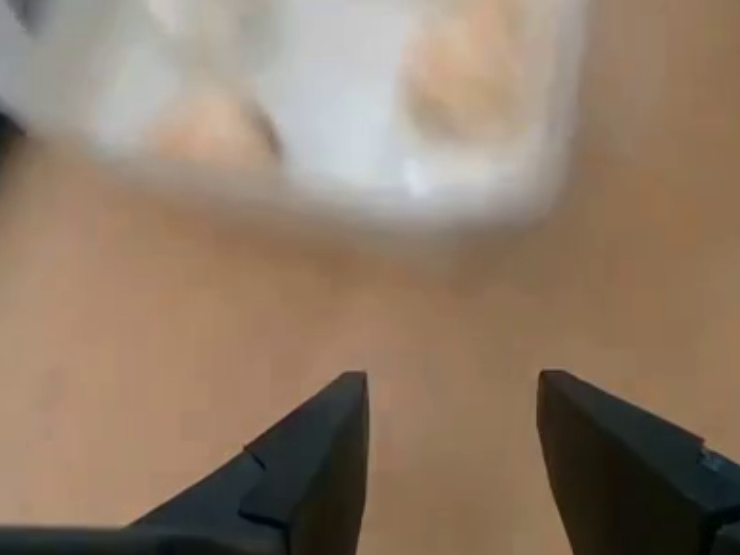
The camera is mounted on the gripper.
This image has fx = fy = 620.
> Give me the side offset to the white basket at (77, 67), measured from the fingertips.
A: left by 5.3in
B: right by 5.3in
A
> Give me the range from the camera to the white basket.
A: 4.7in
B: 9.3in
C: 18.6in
B
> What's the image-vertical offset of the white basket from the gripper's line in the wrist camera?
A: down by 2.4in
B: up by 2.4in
B
